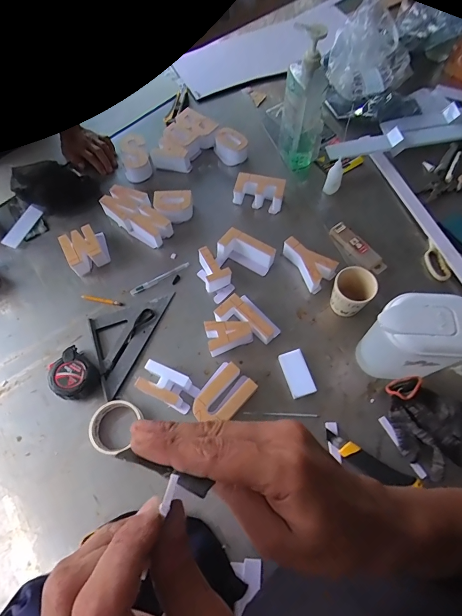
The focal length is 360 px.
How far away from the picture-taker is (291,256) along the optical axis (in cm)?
75.5

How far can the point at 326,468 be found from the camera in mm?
204

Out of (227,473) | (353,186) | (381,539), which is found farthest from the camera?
(353,186)

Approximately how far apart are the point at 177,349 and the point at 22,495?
1.173ft

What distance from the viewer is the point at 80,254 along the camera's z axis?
0.753 m

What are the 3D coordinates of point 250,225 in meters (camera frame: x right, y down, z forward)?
(0.047, -0.206, 0.880)

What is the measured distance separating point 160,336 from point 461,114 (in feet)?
3.275

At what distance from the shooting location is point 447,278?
743mm

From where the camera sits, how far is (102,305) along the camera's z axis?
74.8cm

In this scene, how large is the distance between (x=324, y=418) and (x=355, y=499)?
442 mm

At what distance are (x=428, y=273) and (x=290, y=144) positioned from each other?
1.437 ft

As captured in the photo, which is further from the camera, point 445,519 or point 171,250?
point 171,250

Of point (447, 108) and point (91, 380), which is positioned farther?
point (447, 108)

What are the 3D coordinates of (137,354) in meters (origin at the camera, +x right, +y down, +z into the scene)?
(-0.184, 0.091, 0.696)

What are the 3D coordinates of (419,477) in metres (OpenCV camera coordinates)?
(0.312, 0.280, 0.588)

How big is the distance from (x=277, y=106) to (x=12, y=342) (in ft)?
2.953

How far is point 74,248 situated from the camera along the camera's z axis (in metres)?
0.767

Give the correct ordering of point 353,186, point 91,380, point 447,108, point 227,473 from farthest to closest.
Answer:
1. point 447,108
2. point 353,186
3. point 91,380
4. point 227,473

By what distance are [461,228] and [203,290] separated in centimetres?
62.9

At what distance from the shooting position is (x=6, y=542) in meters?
0.576

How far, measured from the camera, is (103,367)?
0.683 m

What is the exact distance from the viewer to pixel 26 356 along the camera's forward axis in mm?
708
